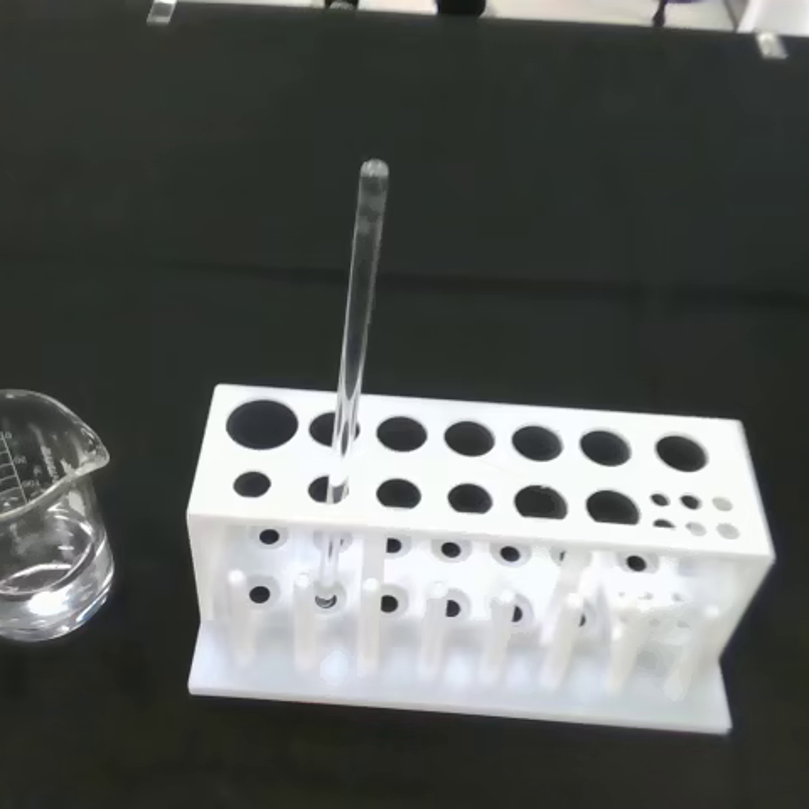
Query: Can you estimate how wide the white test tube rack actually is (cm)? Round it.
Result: roughly 13cm
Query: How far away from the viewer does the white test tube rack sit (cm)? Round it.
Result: 49cm.
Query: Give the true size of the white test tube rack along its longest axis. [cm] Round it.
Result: Estimated 23cm.
